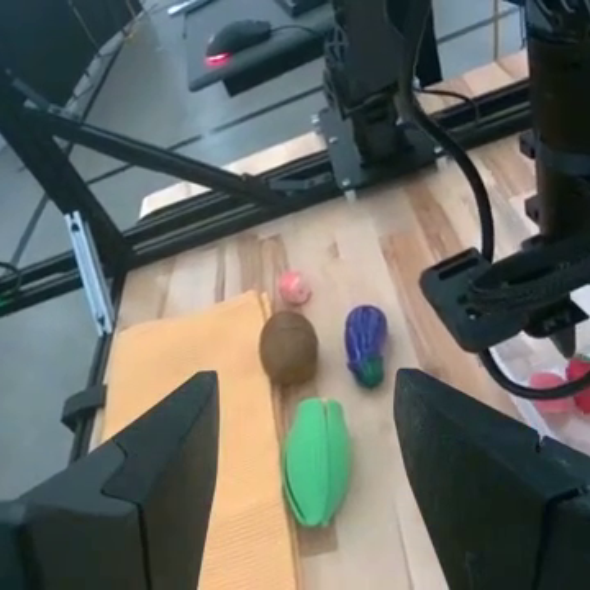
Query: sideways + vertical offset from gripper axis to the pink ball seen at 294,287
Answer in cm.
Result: 2.4 centimeters right, 12.0 centimeters down
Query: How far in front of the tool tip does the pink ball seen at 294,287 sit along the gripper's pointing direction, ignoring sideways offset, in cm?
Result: 40.2 centimeters
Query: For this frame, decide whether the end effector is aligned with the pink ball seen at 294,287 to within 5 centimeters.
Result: Nope
